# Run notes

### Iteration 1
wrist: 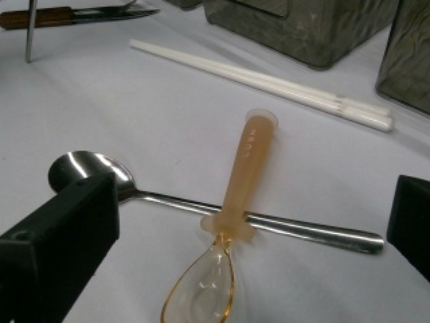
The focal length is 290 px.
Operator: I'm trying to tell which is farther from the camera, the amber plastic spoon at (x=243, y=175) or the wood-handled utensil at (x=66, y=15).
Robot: The wood-handled utensil, it's more distant.

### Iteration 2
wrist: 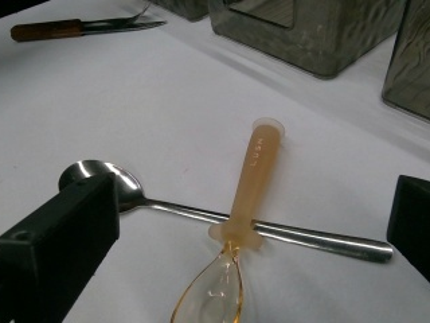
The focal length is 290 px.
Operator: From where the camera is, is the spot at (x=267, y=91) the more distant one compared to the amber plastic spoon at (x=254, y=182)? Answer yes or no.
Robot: Yes

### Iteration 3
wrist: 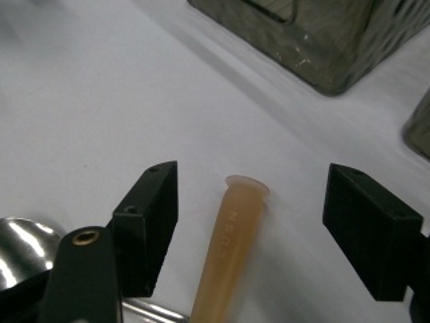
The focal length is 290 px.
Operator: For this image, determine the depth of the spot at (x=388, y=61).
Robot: Roughly 172 mm from the viewpoint.
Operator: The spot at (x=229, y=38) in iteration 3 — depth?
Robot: The depth is 203 mm.

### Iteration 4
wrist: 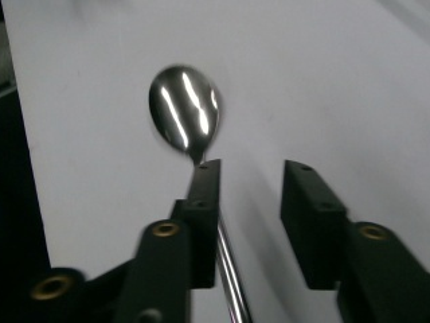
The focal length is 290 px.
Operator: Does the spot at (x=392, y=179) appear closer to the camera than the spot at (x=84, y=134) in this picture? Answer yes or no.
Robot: Yes
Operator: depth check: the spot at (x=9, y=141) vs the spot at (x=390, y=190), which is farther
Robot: It would be the spot at (x=9, y=141).
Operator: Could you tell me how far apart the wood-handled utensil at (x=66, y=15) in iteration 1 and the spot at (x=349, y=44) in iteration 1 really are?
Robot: Somewhere around 323 mm.
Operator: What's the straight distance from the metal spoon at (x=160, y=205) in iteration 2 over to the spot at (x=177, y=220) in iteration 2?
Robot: About 15 mm, straight-line.
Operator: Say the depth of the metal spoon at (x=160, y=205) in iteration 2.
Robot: Around 172 mm.
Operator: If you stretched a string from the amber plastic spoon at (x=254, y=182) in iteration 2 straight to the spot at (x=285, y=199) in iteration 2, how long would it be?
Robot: roughly 19 mm
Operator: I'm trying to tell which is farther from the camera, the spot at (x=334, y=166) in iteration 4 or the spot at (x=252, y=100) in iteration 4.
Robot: The spot at (x=252, y=100) in iteration 4 is the farther one.
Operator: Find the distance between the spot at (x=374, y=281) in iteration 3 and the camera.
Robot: It's roughly 70 mm from the lens.
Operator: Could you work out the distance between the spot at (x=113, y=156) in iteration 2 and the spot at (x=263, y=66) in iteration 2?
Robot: I get 142 mm.
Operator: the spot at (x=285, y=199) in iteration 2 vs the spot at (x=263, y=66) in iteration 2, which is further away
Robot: It would be the spot at (x=263, y=66) in iteration 2.
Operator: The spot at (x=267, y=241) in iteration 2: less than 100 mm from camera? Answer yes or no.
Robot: No
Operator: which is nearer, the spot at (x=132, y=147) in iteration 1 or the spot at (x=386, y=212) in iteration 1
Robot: Should be the spot at (x=386, y=212) in iteration 1.
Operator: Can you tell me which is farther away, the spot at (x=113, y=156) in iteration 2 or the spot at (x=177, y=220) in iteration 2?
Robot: Farther: the spot at (x=113, y=156) in iteration 2
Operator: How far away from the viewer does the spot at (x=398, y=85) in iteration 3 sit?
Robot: Its depth is about 163 mm.
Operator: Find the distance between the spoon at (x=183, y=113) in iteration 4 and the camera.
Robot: Its depth is about 159 mm.
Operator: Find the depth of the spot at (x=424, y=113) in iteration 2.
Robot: About 177 mm from the camera.
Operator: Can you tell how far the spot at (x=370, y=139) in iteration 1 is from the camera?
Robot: It's roughly 171 mm from the lens.
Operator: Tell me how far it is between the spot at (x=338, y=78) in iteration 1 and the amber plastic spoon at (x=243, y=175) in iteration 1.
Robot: Roughly 113 mm in a straight line.
